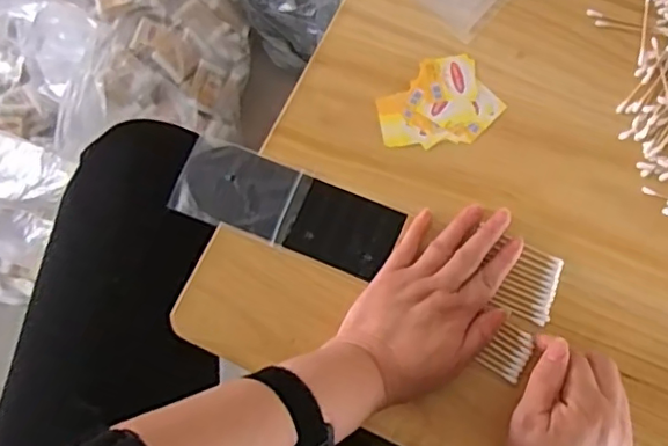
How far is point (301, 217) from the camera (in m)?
0.52
